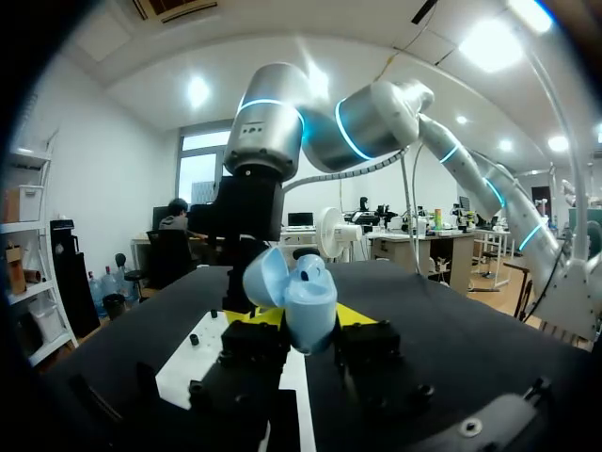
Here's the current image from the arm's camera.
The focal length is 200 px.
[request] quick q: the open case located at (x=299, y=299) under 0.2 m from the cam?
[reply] Yes.
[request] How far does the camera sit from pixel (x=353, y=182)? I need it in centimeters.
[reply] 280.5 cm or so.
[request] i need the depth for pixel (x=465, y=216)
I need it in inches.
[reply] Looks like 55.9 in.
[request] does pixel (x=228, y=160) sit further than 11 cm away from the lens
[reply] Yes.
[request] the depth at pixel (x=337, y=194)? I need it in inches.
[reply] Close to 110.6 in.
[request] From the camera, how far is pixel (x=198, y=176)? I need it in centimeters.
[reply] It's roughly 277.1 cm from the lens.
